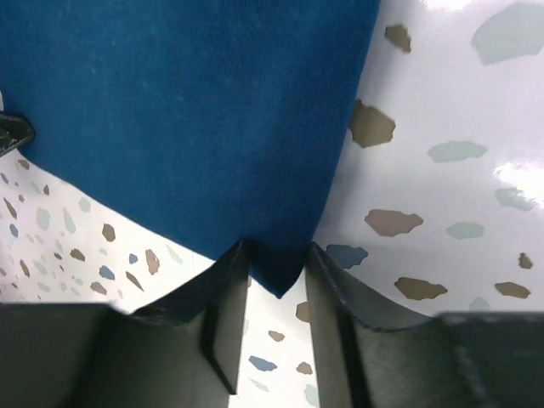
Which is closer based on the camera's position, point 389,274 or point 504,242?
point 504,242

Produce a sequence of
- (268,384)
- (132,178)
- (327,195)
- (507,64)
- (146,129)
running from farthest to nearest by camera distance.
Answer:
(268,384) > (132,178) > (146,129) > (327,195) > (507,64)

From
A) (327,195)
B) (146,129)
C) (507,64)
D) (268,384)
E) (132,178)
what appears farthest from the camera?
(268,384)

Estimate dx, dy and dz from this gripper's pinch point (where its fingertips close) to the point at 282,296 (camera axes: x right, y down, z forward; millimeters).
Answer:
(3, 23, 7)

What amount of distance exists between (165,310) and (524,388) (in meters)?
0.065

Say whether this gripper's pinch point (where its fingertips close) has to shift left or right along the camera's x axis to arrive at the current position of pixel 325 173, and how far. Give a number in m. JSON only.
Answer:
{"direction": "right", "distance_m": 0.019}

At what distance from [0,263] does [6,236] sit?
0.191ft

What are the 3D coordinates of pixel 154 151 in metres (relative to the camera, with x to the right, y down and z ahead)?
(-0.060, -0.028, 0.160)

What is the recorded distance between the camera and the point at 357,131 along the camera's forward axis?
121mm

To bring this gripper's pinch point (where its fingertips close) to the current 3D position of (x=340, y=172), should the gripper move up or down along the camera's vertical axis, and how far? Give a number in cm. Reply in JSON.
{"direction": "up", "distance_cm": 3.2}

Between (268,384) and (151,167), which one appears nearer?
(151,167)

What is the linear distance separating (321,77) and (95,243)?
0.674 feet

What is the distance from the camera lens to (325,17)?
105 millimetres

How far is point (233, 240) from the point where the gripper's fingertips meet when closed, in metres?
0.021

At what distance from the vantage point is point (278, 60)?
11.6 cm

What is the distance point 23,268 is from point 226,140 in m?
0.302

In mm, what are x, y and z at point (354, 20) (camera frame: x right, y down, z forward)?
(23, -59, 103)

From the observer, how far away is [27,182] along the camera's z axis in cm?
24.9

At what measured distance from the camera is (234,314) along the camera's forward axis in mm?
95

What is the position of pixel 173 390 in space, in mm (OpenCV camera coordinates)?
(-17, 29, 53)

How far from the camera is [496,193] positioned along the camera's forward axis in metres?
0.108

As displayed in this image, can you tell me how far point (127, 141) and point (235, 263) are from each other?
0.314ft

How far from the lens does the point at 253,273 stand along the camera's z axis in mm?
157

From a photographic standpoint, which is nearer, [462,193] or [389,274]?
[462,193]

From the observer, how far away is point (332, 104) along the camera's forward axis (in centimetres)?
11.4

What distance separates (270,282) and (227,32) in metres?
0.105

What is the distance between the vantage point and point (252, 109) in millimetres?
128
